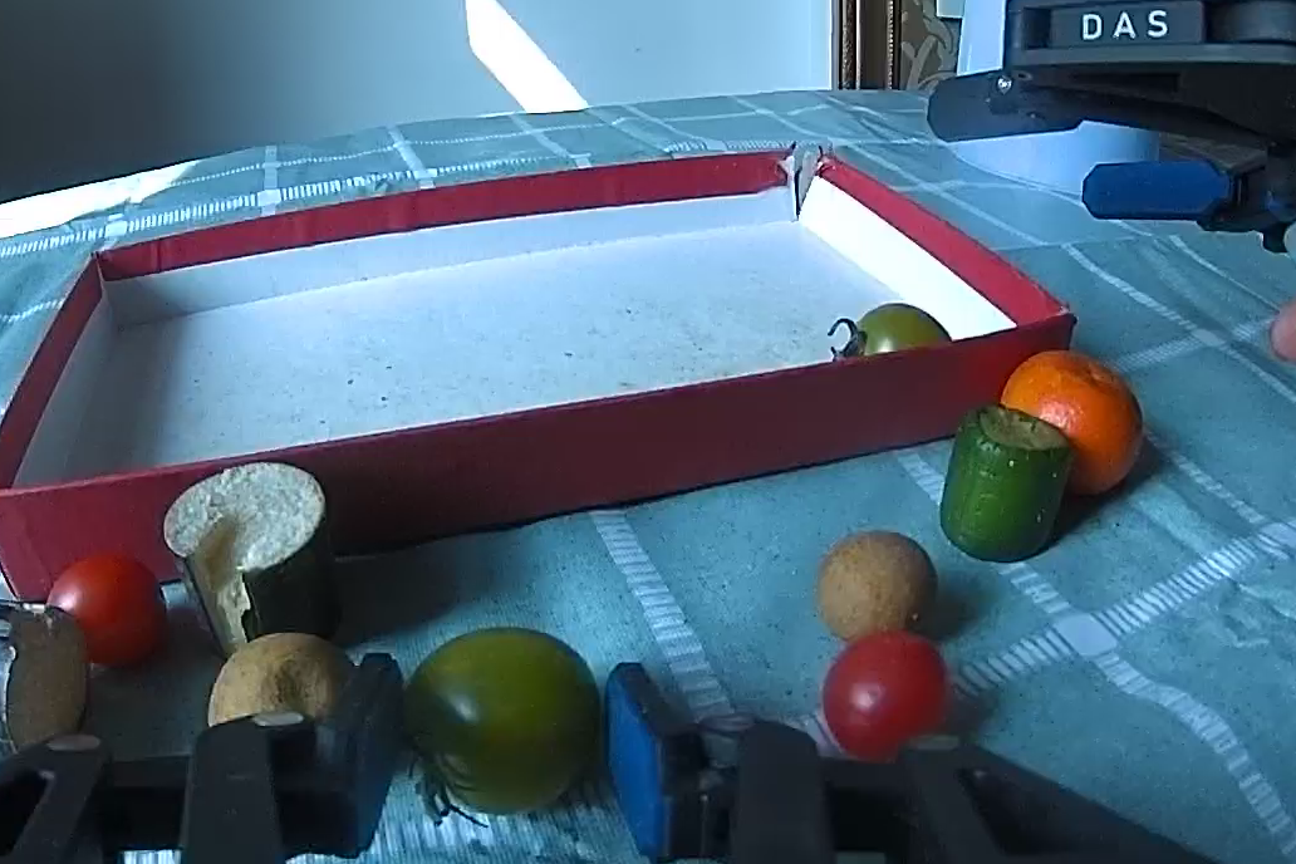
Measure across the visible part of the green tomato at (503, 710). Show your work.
Actual size ≈ 3.0 cm
Endpoints: (477, 632), (536, 808)
Size in pixels = √((536 − 477)² + (808 − 632)²) = 186 px
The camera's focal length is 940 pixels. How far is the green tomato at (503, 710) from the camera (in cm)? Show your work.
Distance from the camera = focal length × actual size / size in pixels = 940 × 3.0 / 186 = 15.2 cm
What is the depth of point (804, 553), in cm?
21.5
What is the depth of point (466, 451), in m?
0.213
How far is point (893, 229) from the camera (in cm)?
34.0
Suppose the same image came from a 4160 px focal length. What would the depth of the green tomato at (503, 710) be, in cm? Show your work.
Distance from the camera = focal length × actual size / size in pixels = 4160 × 3.0 / 186 = 67.1 cm
